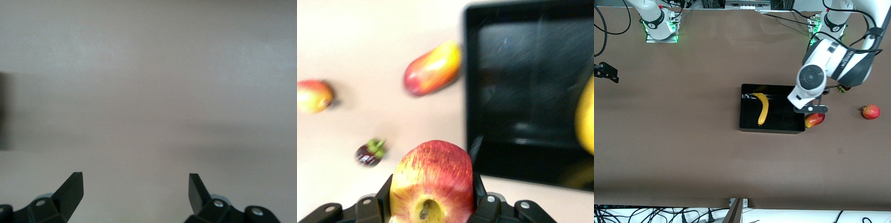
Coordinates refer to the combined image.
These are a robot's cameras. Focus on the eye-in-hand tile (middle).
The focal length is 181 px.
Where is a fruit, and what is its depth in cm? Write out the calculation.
Pixel: (313, 95)
Edge pixels: (315, 80), (315, 113)
Span in pixels = 113 - 80 = 33 px
Real span: about 7.5 cm
Depth = focal length * real span / span in pixels = 181 * 7.5 / 33 = 41.1 cm
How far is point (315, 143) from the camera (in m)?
0.537
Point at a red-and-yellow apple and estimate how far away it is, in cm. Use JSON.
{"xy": [432, 181], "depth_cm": 12.8}
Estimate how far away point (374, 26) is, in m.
0.341
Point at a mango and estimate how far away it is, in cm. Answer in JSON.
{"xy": [432, 69], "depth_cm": 28.6}
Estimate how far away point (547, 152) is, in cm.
31.8
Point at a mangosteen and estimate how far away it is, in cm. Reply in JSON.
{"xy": [369, 152], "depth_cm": 42.4}
